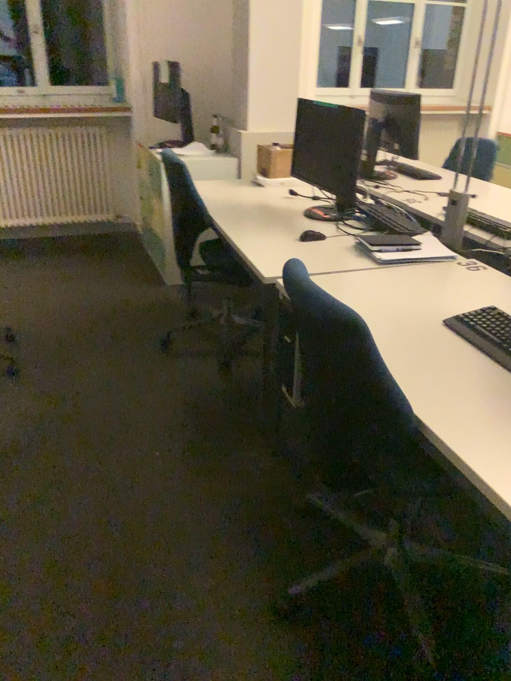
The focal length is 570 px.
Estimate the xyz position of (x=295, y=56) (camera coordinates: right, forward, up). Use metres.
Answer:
(0.25, 3.49, 1.71)

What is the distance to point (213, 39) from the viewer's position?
13.6ft

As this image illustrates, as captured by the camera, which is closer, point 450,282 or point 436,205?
point 450,282

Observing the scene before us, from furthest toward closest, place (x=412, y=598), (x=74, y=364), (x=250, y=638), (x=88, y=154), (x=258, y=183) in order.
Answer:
(x=88, y=154) → (x=258, y=183) → (x=74, y=364) → (x=412, y=598) → (x=250, y=638)

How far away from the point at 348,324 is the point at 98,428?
1.56 meters

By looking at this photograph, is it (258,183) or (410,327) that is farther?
(258,183)

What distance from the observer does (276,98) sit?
3.54 meters

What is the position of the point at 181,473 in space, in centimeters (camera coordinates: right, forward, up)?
(-27, 211, -52)

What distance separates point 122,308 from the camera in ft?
11.2

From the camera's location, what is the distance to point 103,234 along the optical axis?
4711 mm

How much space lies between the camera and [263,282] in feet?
6.84

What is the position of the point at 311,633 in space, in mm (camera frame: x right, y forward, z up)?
(154, 1535, -814)

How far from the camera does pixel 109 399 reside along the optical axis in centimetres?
254

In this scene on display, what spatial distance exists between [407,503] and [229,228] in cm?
130

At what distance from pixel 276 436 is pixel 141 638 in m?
0.98

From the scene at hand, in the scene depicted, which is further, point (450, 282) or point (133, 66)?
point (133, 66)

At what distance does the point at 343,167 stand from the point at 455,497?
1.41m

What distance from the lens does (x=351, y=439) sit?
1.45m

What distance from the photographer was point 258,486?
2.07m

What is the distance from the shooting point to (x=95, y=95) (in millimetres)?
4422

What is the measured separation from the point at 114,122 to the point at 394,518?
3.86 m

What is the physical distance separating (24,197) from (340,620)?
3980 millimetres

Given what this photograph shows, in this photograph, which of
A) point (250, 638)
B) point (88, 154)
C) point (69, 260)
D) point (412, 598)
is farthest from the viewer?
point (88, 154)
